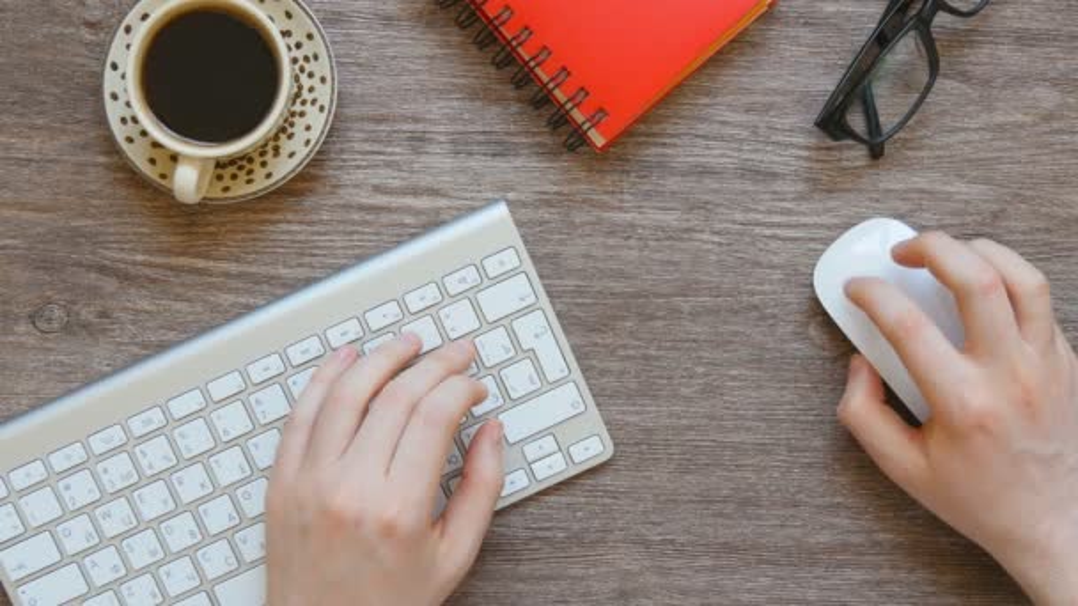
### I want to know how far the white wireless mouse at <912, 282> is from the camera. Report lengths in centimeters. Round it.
approx. 84 centimeters

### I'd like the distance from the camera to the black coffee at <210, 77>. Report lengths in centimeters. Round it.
approx. 81 centimeters

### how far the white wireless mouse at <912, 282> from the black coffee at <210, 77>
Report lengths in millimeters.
approx. 335 millimeters

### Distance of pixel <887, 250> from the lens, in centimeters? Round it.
approx. 84 centimeters

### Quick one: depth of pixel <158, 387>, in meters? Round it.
approx. 0.82 meters

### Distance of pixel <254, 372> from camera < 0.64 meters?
nope

